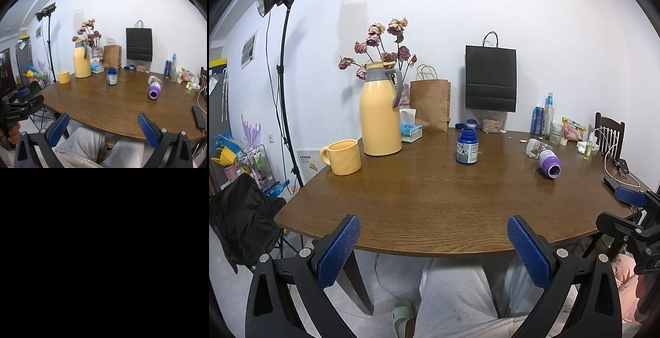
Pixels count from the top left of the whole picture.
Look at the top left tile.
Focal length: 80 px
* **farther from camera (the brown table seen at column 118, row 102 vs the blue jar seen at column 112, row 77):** blue jar
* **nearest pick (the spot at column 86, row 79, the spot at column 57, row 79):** spot at column 86, row 79
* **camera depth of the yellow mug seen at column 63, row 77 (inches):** 21.5
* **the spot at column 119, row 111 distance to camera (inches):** 11.7
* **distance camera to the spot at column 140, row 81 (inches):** 21.4
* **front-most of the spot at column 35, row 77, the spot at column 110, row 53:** spot at column 110, row 53
